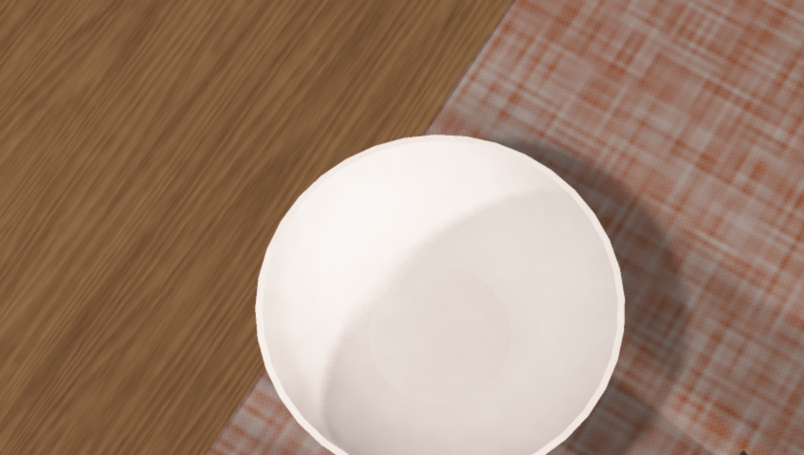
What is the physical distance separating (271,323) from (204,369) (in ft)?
2.56

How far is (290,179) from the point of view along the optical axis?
5.177ft

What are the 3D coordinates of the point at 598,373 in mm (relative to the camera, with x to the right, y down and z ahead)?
(86, 63, 736)

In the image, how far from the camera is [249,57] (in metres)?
1.62

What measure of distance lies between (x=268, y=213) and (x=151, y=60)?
0.20 metres

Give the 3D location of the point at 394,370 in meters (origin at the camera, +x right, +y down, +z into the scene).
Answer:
(-0.003, 0.066, 0.778)

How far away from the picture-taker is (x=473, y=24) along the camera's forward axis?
1632 millimetres

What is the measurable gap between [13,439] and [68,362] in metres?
0.08

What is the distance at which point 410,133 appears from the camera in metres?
1.59

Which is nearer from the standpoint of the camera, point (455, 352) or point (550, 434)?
point (550, 434)

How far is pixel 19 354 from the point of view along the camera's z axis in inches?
59.95

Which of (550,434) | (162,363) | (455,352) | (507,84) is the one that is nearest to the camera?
(550,434)

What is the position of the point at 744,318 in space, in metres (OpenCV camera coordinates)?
(0.160, 0.043, 0.787)

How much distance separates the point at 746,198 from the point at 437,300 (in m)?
0.16

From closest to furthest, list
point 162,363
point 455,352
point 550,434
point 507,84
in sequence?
point 550,434, point 455,352, point 507,84, point 162,363

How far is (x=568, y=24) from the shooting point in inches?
33.24

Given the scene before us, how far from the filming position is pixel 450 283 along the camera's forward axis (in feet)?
2.60

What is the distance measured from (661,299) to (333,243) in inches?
6.14

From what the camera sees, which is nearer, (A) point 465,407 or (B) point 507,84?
(A) point 465,407

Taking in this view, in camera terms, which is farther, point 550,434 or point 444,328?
point 444,328

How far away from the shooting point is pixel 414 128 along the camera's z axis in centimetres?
159.4

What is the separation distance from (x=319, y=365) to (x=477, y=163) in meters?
0.12

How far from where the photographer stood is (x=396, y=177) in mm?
782
